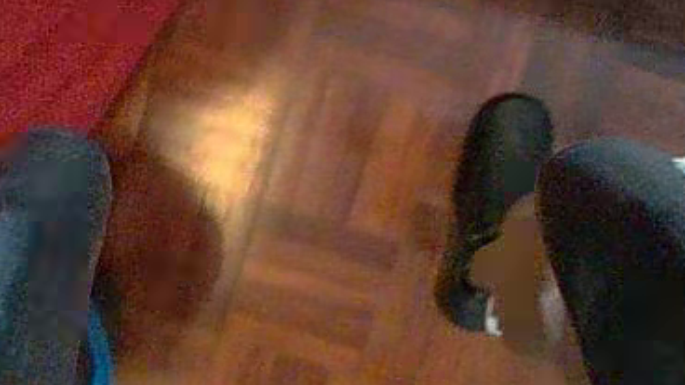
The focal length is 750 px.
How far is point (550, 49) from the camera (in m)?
0.617
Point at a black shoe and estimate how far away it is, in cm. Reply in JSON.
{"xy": [509, 142], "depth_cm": 60.1}
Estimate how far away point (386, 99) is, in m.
0.639
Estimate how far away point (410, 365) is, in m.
0.653
